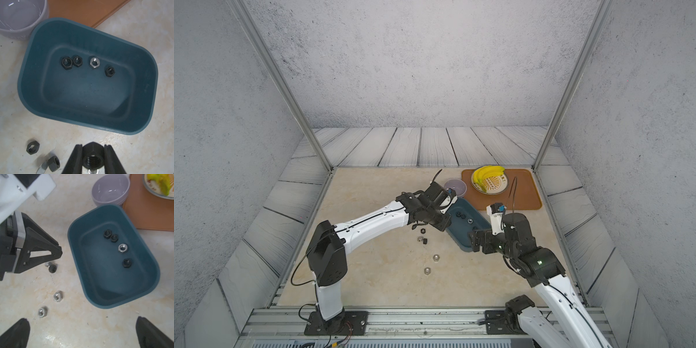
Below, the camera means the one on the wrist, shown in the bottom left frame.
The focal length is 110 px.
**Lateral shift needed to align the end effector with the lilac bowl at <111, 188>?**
92 millimetres to the right.

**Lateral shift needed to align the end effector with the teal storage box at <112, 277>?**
76 millimetres to the right.

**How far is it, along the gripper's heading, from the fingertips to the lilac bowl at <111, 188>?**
Approx. 376 millimetres.

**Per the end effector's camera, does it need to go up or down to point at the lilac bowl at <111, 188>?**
It has to go up to point at the lilac bowl at <111, 188>.

